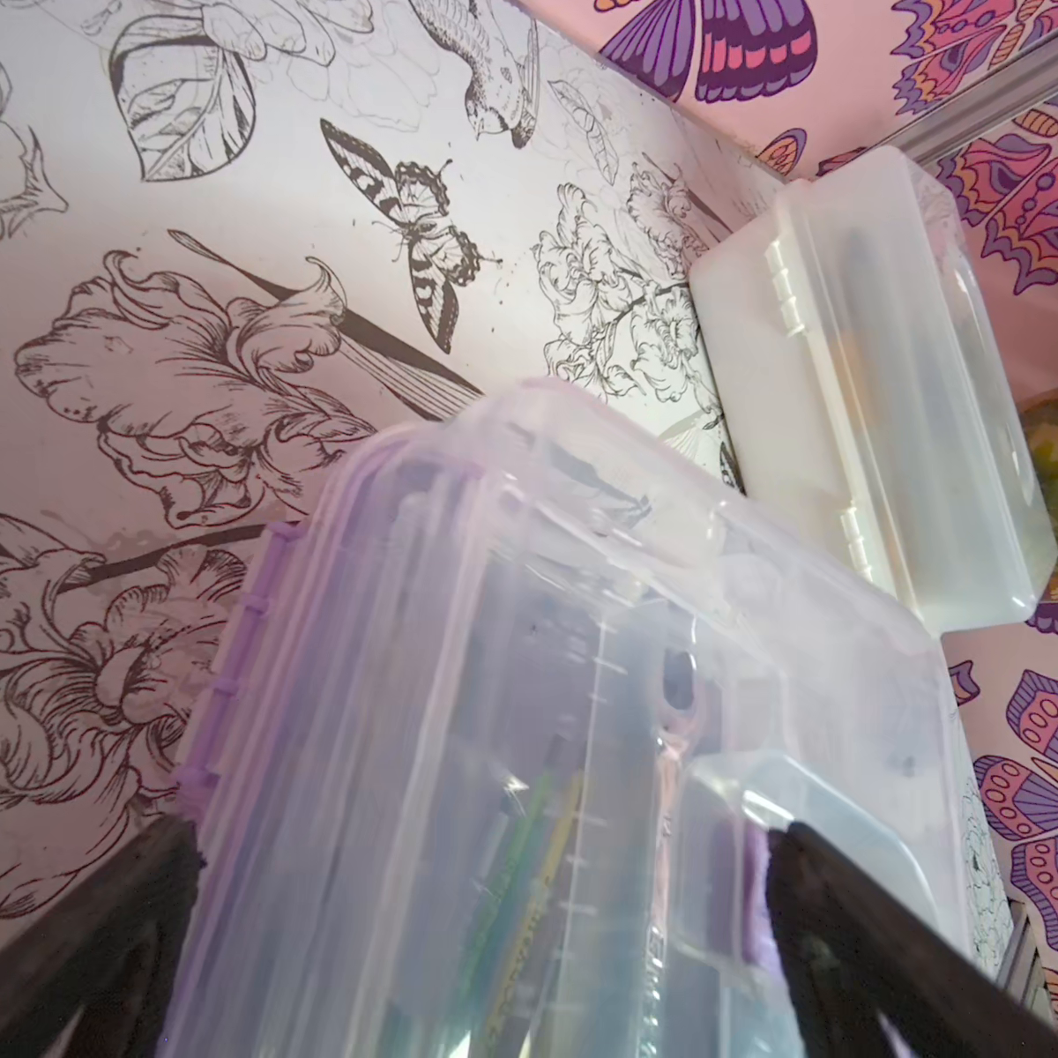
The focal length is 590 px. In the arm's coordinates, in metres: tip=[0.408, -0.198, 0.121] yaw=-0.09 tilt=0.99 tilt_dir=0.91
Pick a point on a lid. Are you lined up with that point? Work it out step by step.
Lid: at (841, 310)
Spot straight below the gripper: (255, 795)
Error right in the picture ≈ 0.275 m
Error up in the picture ≈ 0.230 m
Picture right, in the arm's axes = (cos(yaw), sin(yaw)) = (cos(-0.09), sin(-0.09)) = (0.996, -0.090)
Picture up, in the arm's axes = (-sin(yaw), cos(yaw)) = (0.090, 0.996)
Move = error right × picture right + error up × picture up = 0.275 × (0.996, -0.090) + 0.230 × (0.090, 0.996) = (0.295, 0.204) m
New position = tip + move = (0.408, -0.198) + (0.295, 0.204) = (0.703, 0.006) m
Distance to move = √(0.295² + 0.204²) = 0.359 m
Lined up (within 0.02 m)? 0.359 ≥ 0.02, so no
